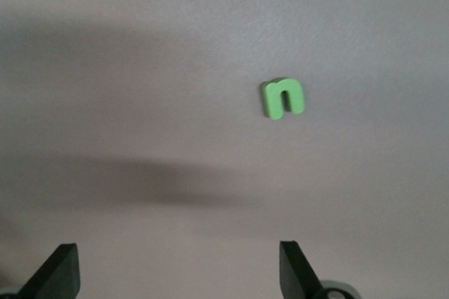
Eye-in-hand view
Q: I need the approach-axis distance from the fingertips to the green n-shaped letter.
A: 59 millimetres
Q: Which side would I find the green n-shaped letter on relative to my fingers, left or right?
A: right
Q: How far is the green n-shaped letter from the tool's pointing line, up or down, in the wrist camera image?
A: up: 76 millimetres
